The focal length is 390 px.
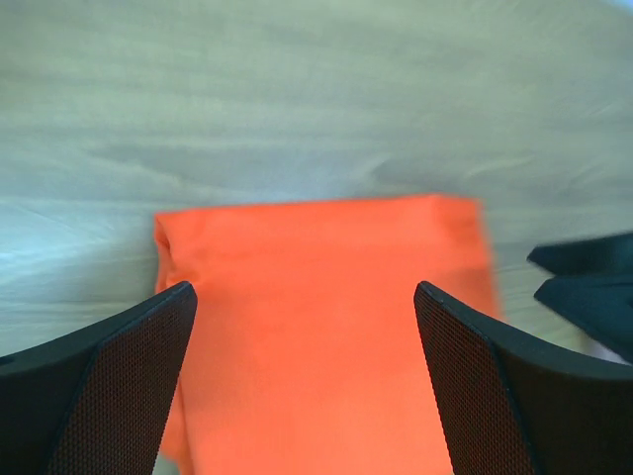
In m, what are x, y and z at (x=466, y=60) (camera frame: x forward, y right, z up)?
(0.367, 0.141, 0.173)

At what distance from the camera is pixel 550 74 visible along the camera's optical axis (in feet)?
1.39

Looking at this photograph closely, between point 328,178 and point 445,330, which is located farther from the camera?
point 328,178

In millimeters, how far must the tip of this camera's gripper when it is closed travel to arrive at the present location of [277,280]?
102

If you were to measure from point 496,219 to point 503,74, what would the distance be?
150 millimetres

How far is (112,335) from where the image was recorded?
9.3 cm

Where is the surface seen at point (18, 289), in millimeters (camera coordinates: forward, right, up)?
(207, -163, -25)

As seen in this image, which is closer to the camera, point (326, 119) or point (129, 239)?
point (129, 239)

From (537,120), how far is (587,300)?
30.1 cm

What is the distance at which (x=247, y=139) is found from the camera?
0.27 meters

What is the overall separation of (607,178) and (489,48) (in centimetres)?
22.9

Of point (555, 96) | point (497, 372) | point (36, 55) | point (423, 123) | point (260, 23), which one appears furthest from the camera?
point (555, 96)

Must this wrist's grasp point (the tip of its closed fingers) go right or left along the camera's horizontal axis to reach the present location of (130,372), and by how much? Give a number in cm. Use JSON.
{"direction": "left", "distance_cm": 4.2}

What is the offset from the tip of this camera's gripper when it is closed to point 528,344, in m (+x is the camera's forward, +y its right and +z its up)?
(-0.064, 0.053, -0.004)

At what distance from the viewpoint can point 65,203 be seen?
0.22 metres

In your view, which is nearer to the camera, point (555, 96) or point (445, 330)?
point (445, 330)

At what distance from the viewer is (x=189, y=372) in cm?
21.6

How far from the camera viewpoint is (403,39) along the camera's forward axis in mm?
334

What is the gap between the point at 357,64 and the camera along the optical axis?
1.021 ft

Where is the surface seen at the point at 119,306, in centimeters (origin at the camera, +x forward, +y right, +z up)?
(22.8, -11.8, -3.8)

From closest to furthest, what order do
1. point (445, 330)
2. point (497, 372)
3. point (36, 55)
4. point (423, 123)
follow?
point (497, 372)
point (445, 330)
point (36, 55)
point (423, 123)

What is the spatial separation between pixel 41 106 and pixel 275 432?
9.21 inches

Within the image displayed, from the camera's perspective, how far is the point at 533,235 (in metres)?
0.40

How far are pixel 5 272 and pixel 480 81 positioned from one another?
1.327 ft

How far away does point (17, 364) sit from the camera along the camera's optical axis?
73 millimetres

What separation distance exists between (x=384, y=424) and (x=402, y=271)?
0.360 ft

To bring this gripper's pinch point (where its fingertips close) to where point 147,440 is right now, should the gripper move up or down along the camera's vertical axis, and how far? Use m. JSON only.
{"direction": "down", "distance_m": 0.038}
